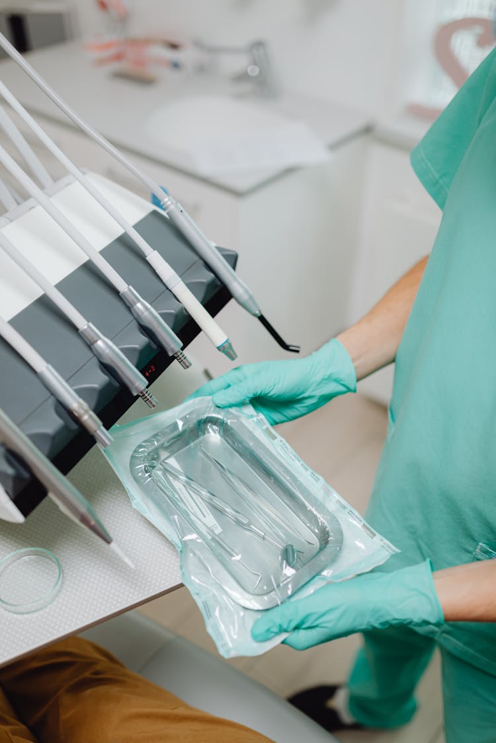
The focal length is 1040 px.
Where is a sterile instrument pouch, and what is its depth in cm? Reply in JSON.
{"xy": [240, 513], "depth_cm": 109.6}
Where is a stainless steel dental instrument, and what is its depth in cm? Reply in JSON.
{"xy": [197, 522], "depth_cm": 107.3}
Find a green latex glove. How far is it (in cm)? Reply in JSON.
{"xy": [356, 607], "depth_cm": 108.6}
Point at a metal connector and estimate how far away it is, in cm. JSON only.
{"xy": [116, 362], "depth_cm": 98.3}
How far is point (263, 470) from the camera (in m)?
1.13
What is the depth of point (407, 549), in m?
1.31
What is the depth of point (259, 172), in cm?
182.5
